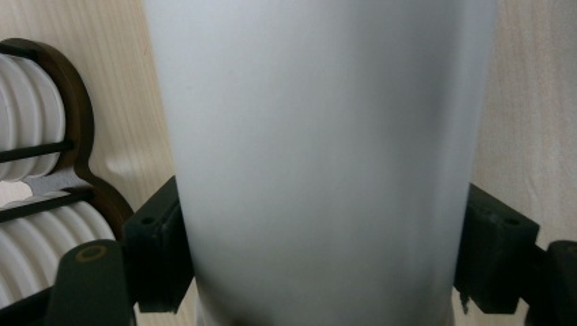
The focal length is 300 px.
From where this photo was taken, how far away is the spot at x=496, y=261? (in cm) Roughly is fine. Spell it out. Six centimetres.
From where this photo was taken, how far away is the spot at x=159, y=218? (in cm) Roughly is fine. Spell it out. Seven centimetres.
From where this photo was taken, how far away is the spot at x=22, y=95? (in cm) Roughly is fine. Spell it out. Seventeen centimetres.
